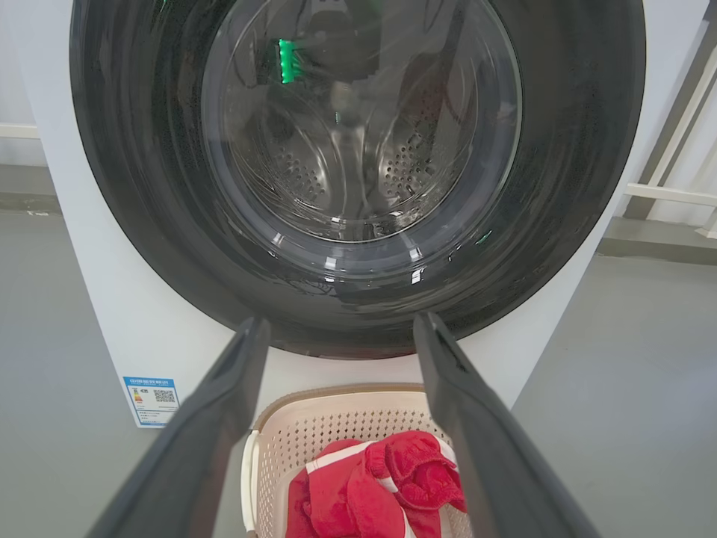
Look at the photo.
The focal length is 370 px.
The straight-line distance between the perforated drum at pixel column 401, row 160 and the spot at column 141, row 117 is 23.4 centimetres.
Along the camera's viewing axis, the spot at column 93, row 153 is 28.0 centimetres out.
The perforated drum at pixel column 401, row 160 lies at roughly 36.9 centimetres from the camera.
The camera is separated from the spot at column 137, row 346 by 42.5 centimetres.
The range from the camera to the spot at column 256, row 495 is 36.9 centimetres.
distance from the spot at column 150, row 417 to the spot at column 256, row 495 is roughly 22.6 centimetres
From the camera's viewpoint, the closer of the spot at column 150, row 417 and the spot at column 316, row 60 is the spot at column 316, row 60.
